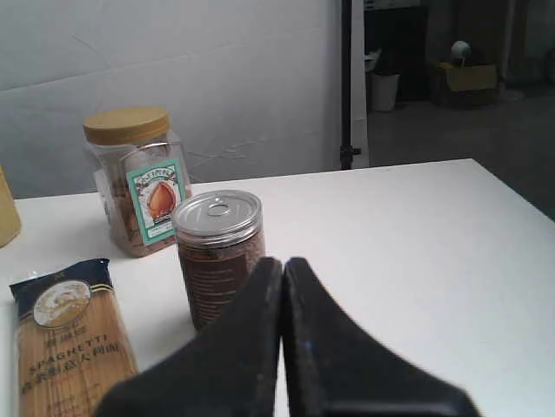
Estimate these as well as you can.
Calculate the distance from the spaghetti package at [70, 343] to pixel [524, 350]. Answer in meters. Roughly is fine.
0.38
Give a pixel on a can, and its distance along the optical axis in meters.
[218, 255], 0.34 m
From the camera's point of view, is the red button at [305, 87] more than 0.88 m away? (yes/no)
not visible
